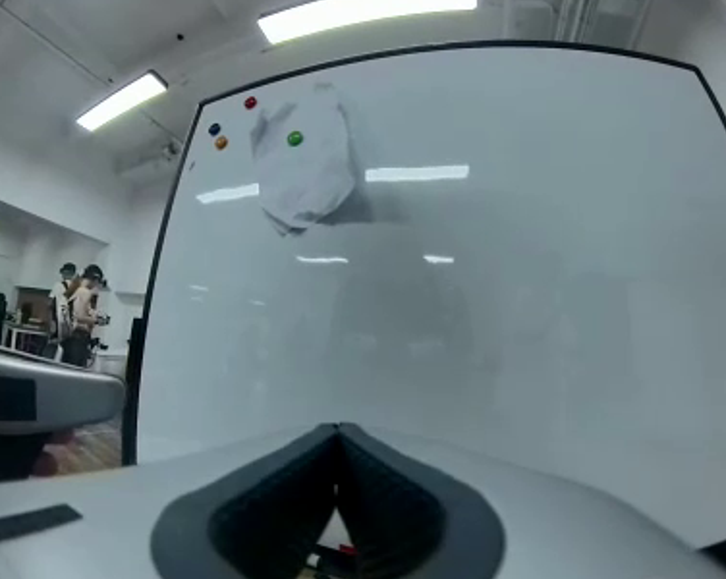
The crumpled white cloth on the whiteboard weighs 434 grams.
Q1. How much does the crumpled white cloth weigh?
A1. 434 grams

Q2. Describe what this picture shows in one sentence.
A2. A gripper is in front of a large whiteboard with a crumpled white cloth and a few round magnets on it, while people stand in the background of a room with ceiling lights.

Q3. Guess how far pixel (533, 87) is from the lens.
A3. Somewhere near 41.8 cm.

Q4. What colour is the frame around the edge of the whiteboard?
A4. Black

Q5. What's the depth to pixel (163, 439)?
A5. I'd estimate 46.0 cm.

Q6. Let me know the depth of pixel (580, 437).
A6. Around 31.3 cm.

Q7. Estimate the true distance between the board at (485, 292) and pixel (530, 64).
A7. I get 44.9 cm.

